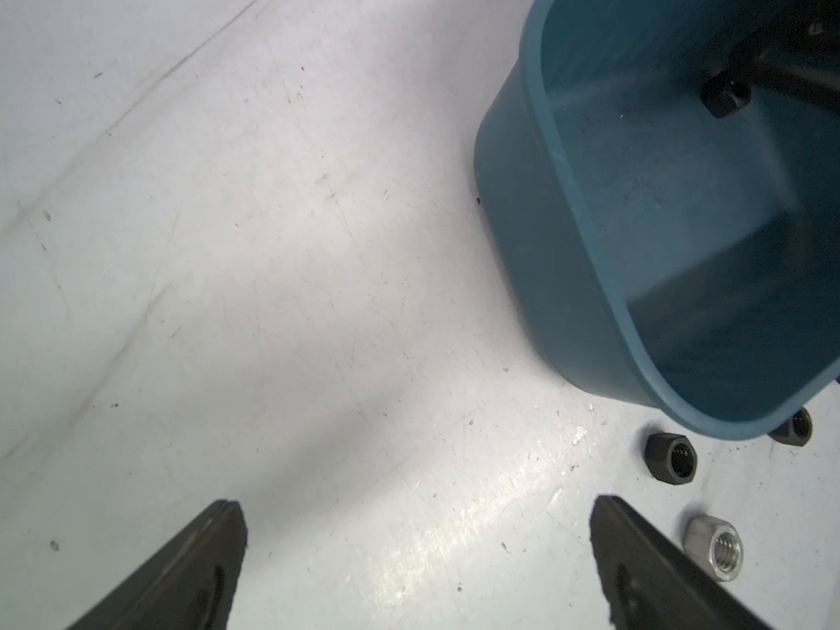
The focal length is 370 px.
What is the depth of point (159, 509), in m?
0.124
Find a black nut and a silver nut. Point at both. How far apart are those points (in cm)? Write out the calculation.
Black nut: at (670, 455), depth ≈ 17.8 cm
Silver nut: at (710, 538), depth ≈ 18.4 cm
Gap across the image ≈ 4.8 cm
Depth gap = 18.4 - 17.8 = 0.6 cm
Straight-line distance = √(gap across the image² + depth gap²) = √(4.8² + 0.6²) = 4.8 cm
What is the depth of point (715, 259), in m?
0.220
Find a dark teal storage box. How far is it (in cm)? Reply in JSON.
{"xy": [710, 250], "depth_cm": 21.9}
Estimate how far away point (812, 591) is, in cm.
21.5
